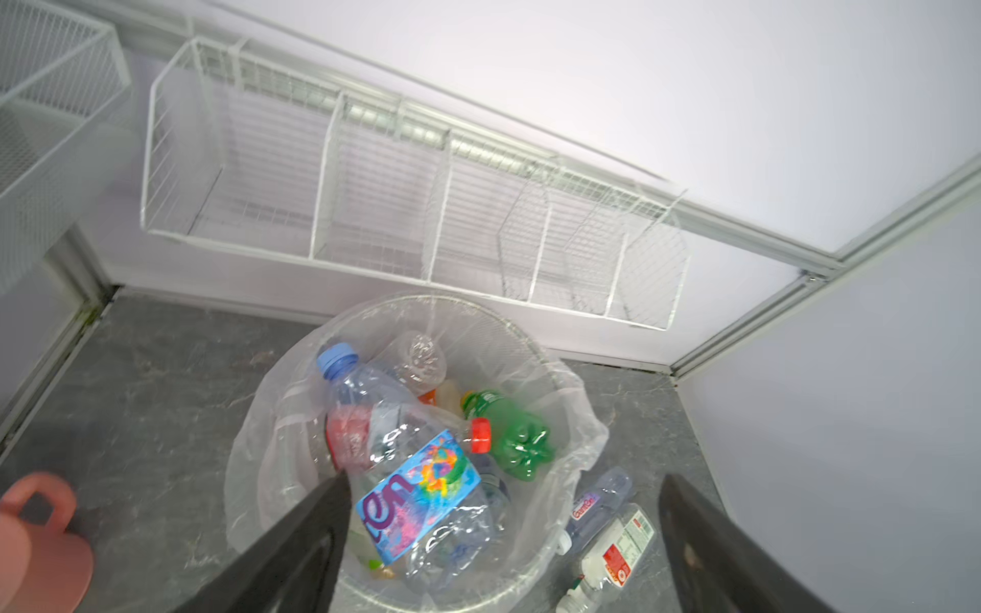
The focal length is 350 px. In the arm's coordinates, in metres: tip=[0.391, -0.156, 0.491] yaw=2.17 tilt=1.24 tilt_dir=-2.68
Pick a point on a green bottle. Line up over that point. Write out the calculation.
Green bottle: at (510, 434)
Where the gripper would land: (378, 587)
Gap right in the image ≈ 0.104 m
Gap up in the image ≈ 0.118 m
Image right, in the arm's axes = (cos(yaw), sin(yaw)) = (cos(2.17), sin(2.17)) = (-0.564, 0.826)
Image up, in the arm's axes = (-sin(yaw), cos(yaw)) = (-0.826, -0.564)
Move = gap right · image right + gap up · image up = 0.104 · (-0.564, 0.826) + 0.118 · (-0.826, -0.564) = (-0.156, 0.019) m
New position = tip + move = (0.391, -0.156) + (-0.156, 0.019) = (0.235, -0.137) m
Length of the move = √((-0.156)² + 0.019²) = 0.157 m
Lined up to begin with (within 0.02 m)? 0.157 ≥ 0.02, so no
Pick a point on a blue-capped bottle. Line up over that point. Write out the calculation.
Blue-capped bottle: at (419, 493)
Where the gripper would land: (378, 587)
Gap right in the image ≈ 0.018 m
Gap up in the image ≈ 0.052 m
Image right, in the arm's axes = (cos(yaw), sin(yaw)) = (cos(2.17), sin(2.17)) = (-0.564, 0.826)
Image up, in the arm's axes = (-sin(yaw), cos(yaw)) = (-0.826, -0.564)
Move = gap right · image right + gap up · image up = 0.018 · (-0.564, 0.826) + 0.052 · (-0.826, -0.564) = (-0.053, -0.014) m
New position = tip + move = (0.391, -0.156) + (-0.053, -0.014) = (0.338, -0.170) m
Length of the move = √((-0.053)² + (-0.014)²) = 0.055 m
Lined up to begin with (within 0.02 m)? 0.055 ≥ 0.02, so no
